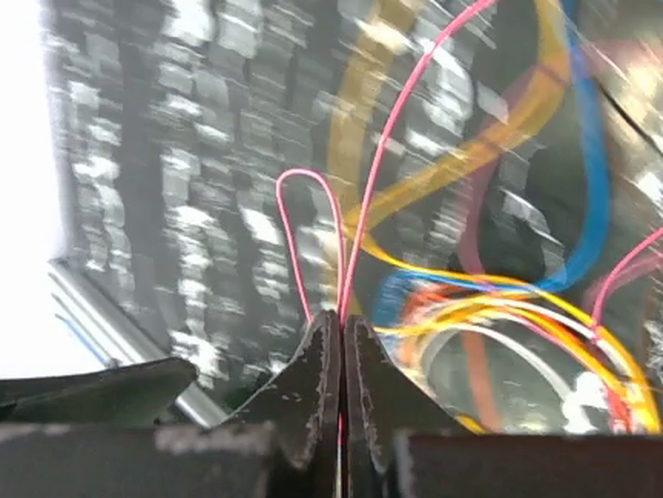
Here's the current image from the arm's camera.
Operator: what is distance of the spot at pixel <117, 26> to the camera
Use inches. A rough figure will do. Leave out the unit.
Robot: 17
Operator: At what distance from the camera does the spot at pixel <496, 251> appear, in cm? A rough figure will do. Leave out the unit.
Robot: 25
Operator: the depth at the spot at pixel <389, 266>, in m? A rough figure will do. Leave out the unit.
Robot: 0.30
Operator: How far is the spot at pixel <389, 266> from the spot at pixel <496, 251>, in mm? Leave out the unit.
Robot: 65
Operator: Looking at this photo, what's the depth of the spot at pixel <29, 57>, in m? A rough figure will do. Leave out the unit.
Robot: 0.57
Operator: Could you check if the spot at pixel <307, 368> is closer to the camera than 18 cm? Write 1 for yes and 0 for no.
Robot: 1
